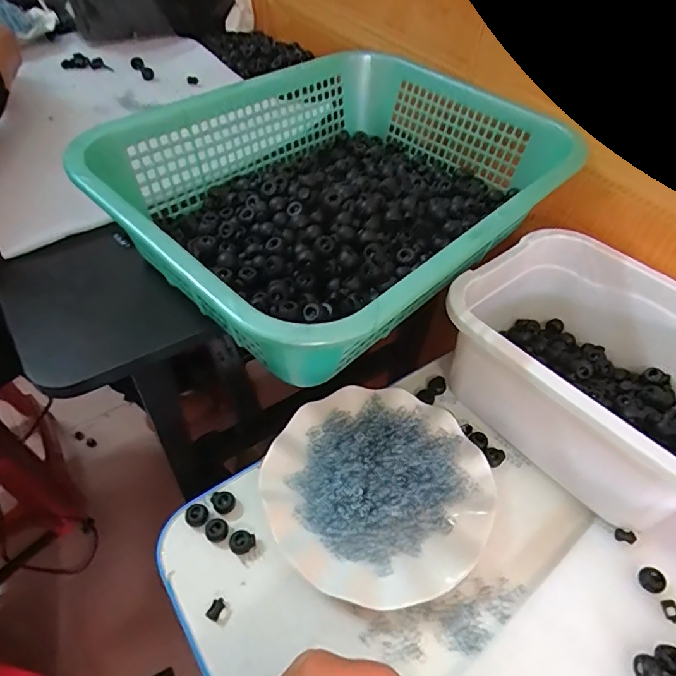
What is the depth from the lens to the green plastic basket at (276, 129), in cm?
44.5
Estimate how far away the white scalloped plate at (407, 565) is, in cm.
41.1
